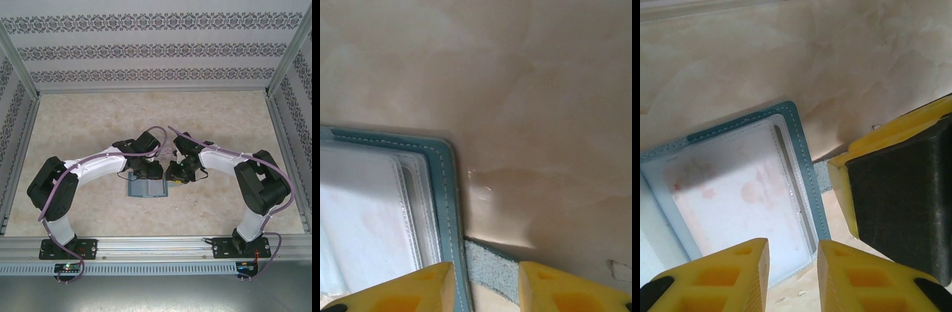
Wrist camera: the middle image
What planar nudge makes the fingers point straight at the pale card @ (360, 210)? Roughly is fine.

Slide 0.05 m left and 0.01 m up.

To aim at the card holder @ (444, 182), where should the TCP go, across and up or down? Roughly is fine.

Correction is 0.01 m left and 0.03 m up.

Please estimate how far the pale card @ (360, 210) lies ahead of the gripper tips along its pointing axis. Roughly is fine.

About 0.03 m.

